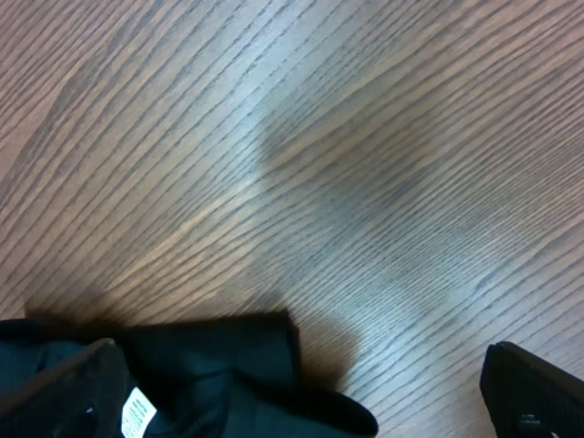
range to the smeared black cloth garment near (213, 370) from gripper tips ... 237 mm.
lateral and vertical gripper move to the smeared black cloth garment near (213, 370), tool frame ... Left: 70 mm, then down: 164 mm.
